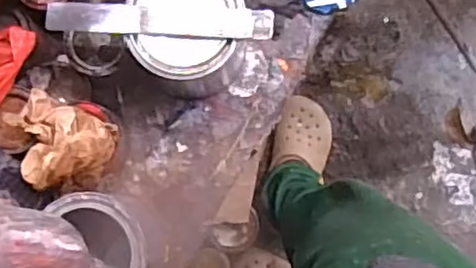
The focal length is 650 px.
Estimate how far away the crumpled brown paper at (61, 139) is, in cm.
58.7
